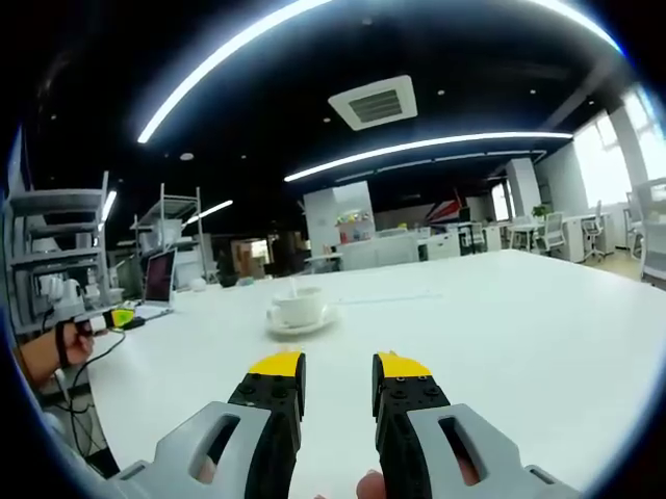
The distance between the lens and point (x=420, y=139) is 333 centimeters.
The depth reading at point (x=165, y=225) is 220 centimeters.
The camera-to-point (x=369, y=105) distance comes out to 212 centimeters.
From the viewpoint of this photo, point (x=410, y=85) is 174 centimeters away.
